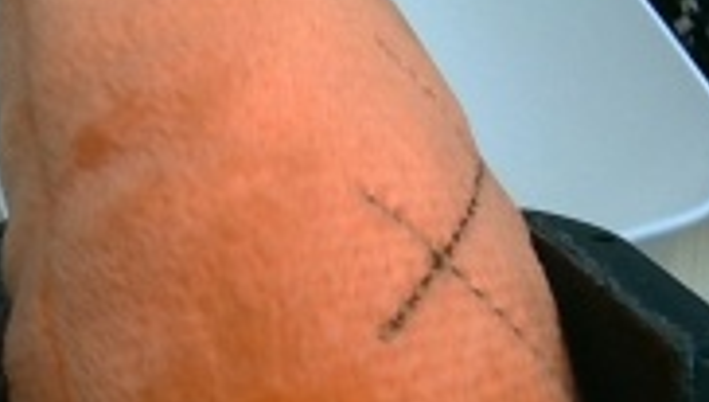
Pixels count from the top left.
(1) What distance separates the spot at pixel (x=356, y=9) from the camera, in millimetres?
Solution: 82
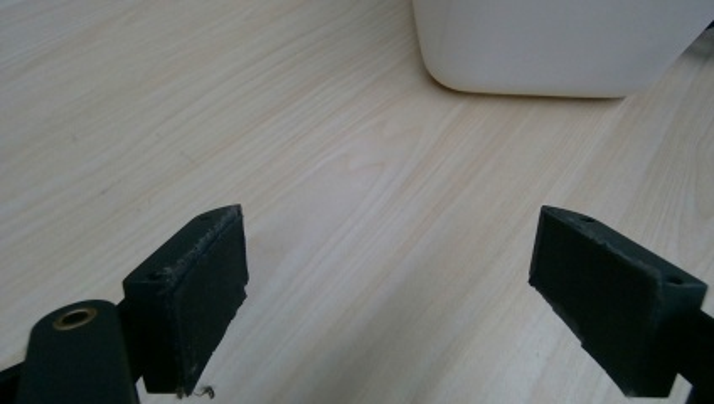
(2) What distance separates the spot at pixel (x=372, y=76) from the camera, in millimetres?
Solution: 275
